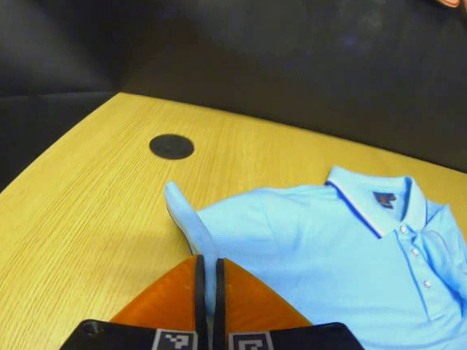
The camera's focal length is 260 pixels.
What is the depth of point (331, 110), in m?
0.37
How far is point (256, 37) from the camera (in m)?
0.31
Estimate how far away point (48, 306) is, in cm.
11.5
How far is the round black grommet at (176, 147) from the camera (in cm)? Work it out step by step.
Real size ~ 5.1 cm
Opposite edges: (149, 147), (193, 147)
Size in pixels = 193 - 149 = 44 px
Depth = focal length * real size / size in pixels = 260 * 5.1 / 44 = 30.1 cm
